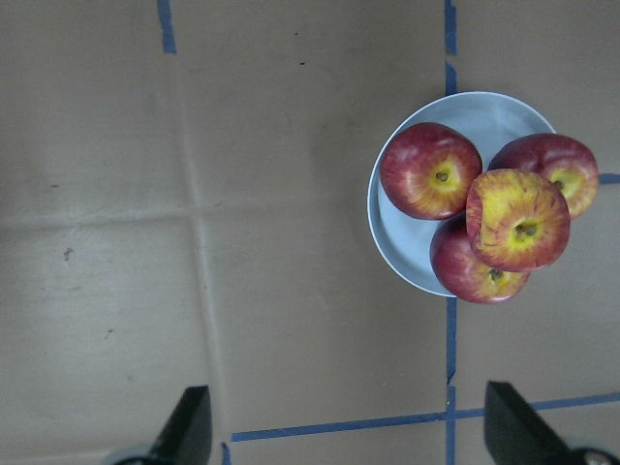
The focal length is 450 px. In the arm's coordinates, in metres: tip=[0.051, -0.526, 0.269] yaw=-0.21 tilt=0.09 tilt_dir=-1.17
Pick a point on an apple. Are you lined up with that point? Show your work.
Apple: at (429, 167)
Going straight down, the gripper lands at: (311, 248)
Error right in the image: about 0.086 m
Error up in the image: about 0.076 m
Image right, in the arm's axes = (cos(yaw), sin(yaw)) = (cos(-0.21), sin(-0.21)) = (0.978, -0.208)
Image up, in the arm's axes = (-sin(yaw), cos(yaw)) = (0.208, 0.978)
Move = error right * image right + error up * image up = 0.086 * (0.978, -0.208) + 0.076 * (0.208, 0.978) = (0.100, 0.056) m
Goal = tip + move = (0.051, -0.526) + (0.100, 0.056) = (0.151, -0.470) m
Distance to move = sqrt(0.100^2 + 0.056^2) = 0.115 m
Lined up (within 0.02 m)? 0.115 >= 0.02, so no
